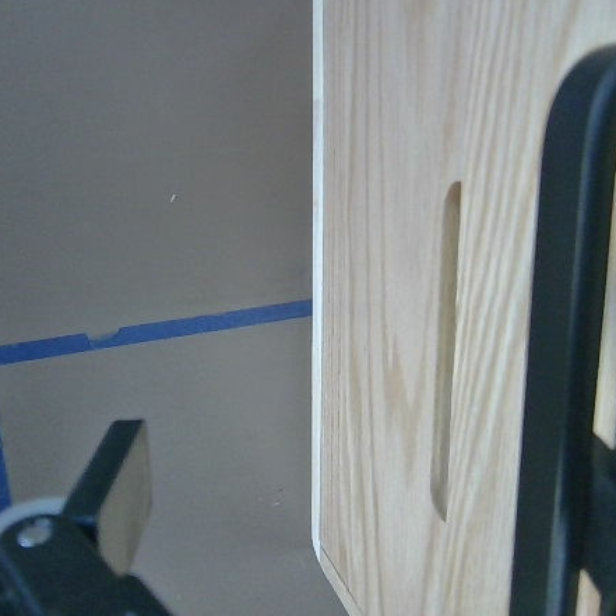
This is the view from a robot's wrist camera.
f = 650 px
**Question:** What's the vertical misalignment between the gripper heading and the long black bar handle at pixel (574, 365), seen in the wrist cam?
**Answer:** 3 cm up

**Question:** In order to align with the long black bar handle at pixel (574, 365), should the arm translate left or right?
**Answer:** right

